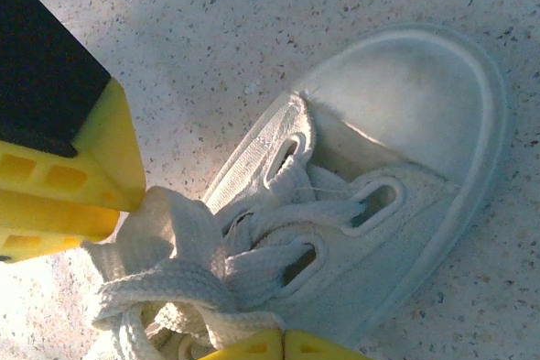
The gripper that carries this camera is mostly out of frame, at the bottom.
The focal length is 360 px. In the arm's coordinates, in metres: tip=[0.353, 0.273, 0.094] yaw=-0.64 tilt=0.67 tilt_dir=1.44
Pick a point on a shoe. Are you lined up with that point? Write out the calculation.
Shoe: at (352, 188)
Where the gripper would land if it went straight down: (311, 330)
Gap right in the picture ≈ 0.015 m
Gap up in the picture ≈ 0.046 m
Picture right, in the arm's axes = (cos(yaw), sin(yaw)) = (cos(-0.64), sin(-0.64)) = (0.802, -0.597)
Picture up, in the arm's axes = (-sin(yaw), cos(yaw)) = (0.597, 0.802)
Move = gap right × picture right + gap up × picture up = 0.015 × (0.802, -0.597) + 0.046 × (0.597, 0.802) = (0.039, 0.028) m
New position = tip + move = (0.353, 0.273) + (0.039, 0.028) = (0.392, 0.301) m
Distance to move = √(0.039² + 0.028²) = 0.048 m
Lined up (within 0.02 m)? 0.048 ≥ 0.02, so no
